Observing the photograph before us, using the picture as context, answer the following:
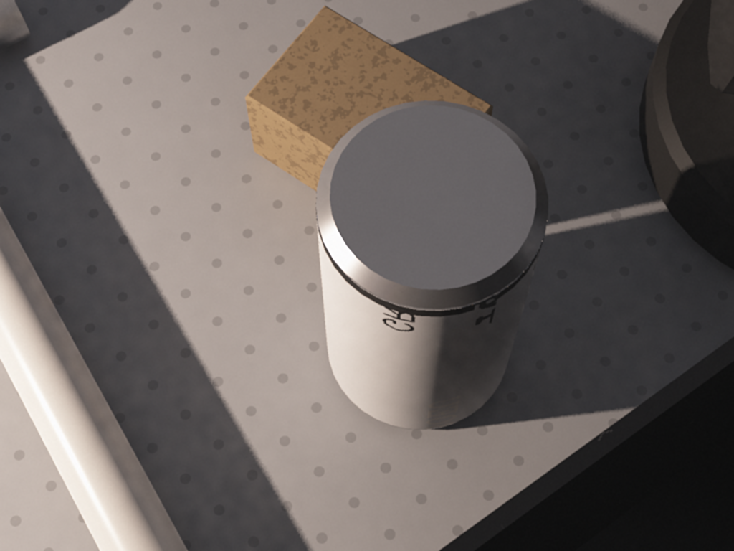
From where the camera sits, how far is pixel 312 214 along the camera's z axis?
49.8 centimetres

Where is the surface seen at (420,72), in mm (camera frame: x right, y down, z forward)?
(19, -74, 474)

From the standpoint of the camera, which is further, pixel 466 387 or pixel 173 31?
pixel 173 31

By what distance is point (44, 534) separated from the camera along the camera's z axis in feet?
1.48

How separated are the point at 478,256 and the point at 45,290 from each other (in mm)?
186

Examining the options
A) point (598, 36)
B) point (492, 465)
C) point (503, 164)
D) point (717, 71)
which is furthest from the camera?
point (598, 36)

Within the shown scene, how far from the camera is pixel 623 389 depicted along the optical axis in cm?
47.0

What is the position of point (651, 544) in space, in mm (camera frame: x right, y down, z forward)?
(97, 92, 445)

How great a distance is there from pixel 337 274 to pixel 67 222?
0.554 ft

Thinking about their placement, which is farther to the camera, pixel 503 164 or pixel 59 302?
pixel 59 302

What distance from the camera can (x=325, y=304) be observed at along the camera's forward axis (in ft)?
1.36

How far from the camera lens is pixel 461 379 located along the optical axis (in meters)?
0.42

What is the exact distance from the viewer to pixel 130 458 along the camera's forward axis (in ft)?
1.44

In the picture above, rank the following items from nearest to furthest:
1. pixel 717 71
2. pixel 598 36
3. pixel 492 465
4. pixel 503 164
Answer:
pixel 503 164, pixel 717 71, pixel 492 465, pixel 598 36

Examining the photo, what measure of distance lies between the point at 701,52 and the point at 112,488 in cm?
26.6

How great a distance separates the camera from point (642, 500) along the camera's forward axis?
451 mm

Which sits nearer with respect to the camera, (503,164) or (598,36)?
(503,164)

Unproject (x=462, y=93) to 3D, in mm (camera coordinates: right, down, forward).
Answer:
(35, -66, 471)

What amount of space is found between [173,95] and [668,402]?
0.29 metres

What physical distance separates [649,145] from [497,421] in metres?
0.12

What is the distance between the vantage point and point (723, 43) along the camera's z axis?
0.42 m

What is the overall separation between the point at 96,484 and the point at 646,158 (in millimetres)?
238

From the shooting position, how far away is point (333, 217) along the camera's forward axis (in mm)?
362
